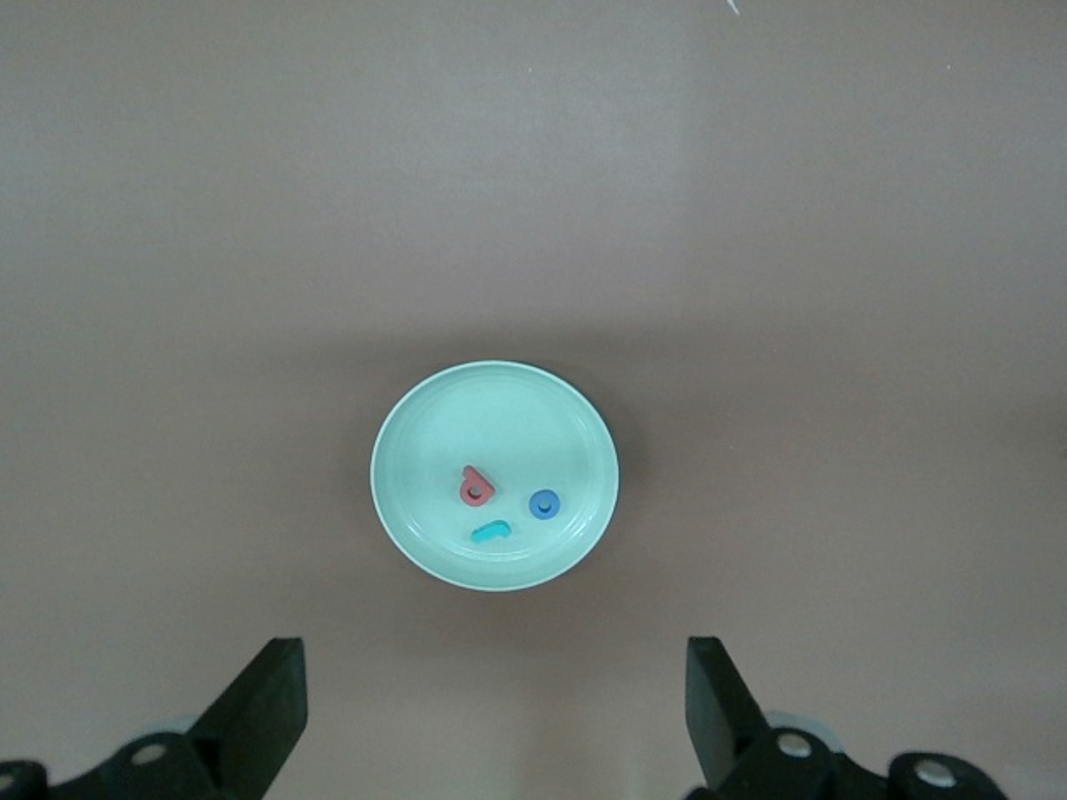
Q1. For a 50 cm opening, is the green plate at x=505, y=420 narrow enough?
A1. yes

Q2. Work out how far the green plate at x=505, y=420 is from the camera's viewpoint. In cm, please.
A2. about 53 cm

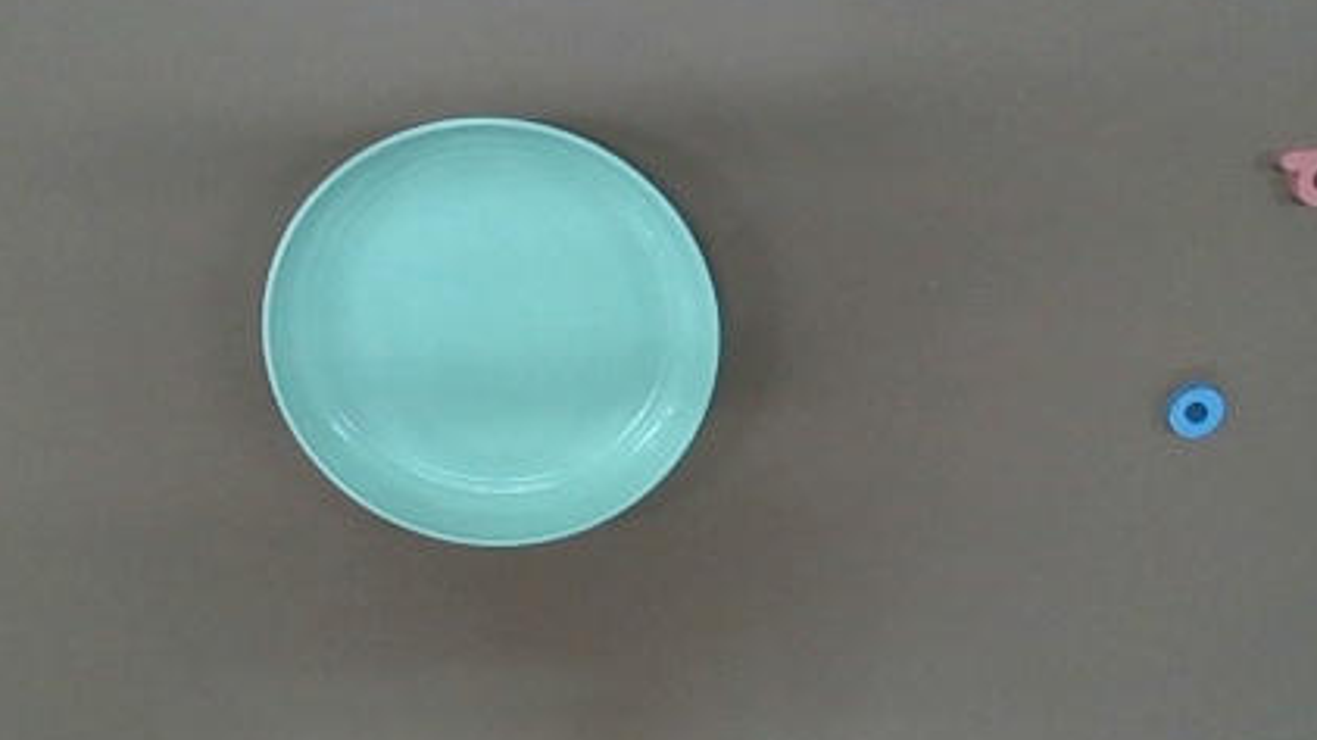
Q3. Work out how far the green plate at x=488, y=301 is from the camera's viewpoint. In cm, please.
A3. about 54 cm

